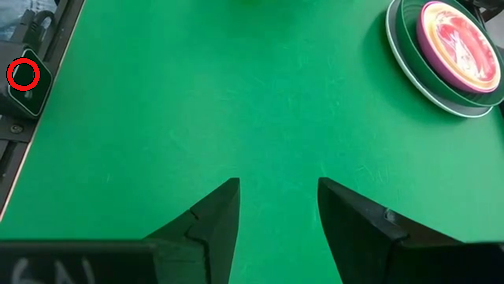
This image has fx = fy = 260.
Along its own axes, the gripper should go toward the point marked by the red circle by eighteen centimetres left and four centimetres up.
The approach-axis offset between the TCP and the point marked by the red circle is ten centimetres.
